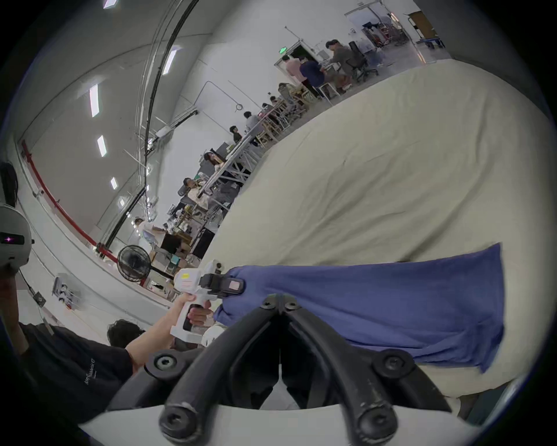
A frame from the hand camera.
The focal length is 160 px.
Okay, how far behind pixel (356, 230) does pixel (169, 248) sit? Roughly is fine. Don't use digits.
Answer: Two hundred seventy-four centimetres.
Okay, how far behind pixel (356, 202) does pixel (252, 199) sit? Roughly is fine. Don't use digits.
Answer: Sixty-three centimetres.
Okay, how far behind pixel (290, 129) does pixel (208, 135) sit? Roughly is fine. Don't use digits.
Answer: Four hundred twenty centimetres.
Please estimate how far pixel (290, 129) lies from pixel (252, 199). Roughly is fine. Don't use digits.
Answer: Three hundred ninety-three centimetres.
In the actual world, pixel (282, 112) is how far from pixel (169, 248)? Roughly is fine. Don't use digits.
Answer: Four hundred seventy-seven centimetres.
